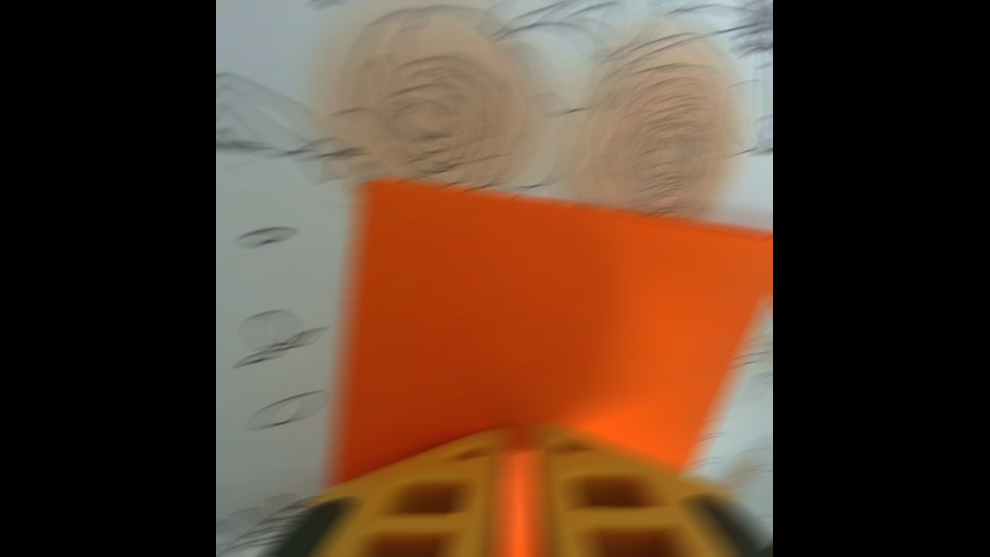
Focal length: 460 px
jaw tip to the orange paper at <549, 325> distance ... 2.8 cm
